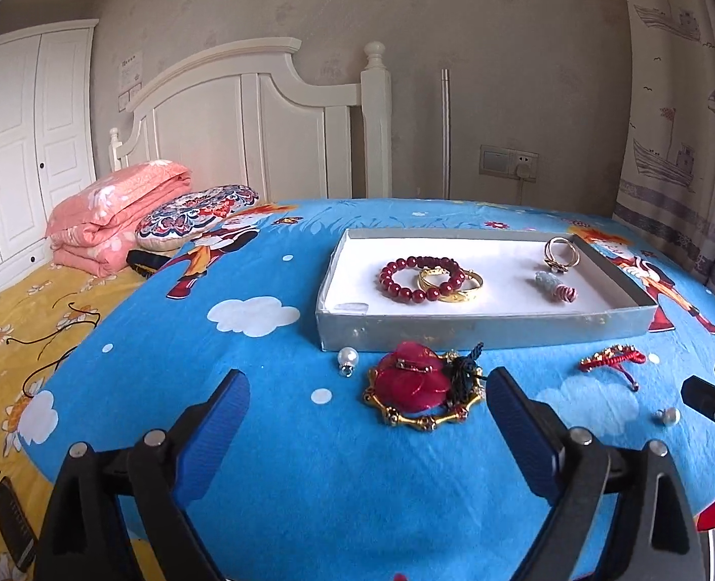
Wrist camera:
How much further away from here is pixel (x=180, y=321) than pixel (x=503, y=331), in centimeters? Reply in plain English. From the camera, pixel (x=180, y=321) is more distant than pixel (x=503, y=331) by 6.2 centimeters.
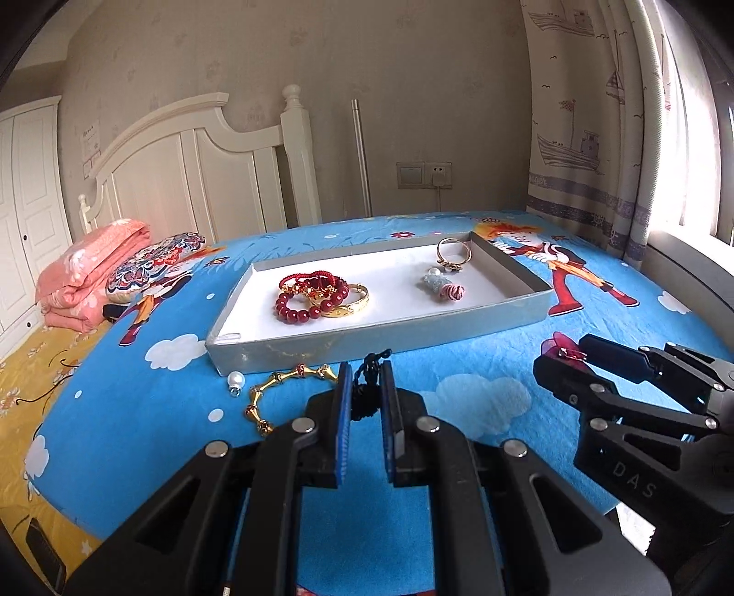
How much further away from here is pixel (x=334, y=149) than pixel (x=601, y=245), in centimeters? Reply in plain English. From the camera, pixel (x=334, y=149) is more distant than pixel (x=601, y=245) by 36.6 centimeters.
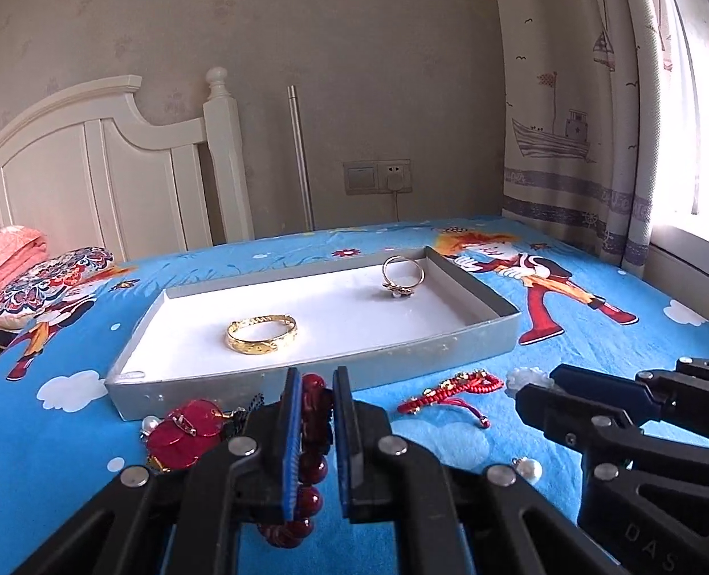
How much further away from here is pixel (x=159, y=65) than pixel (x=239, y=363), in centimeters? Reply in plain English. From the camera, pixel (x=159, y=65) is more distant than pixel (x=239, y=363) by 50.9 centimeters.
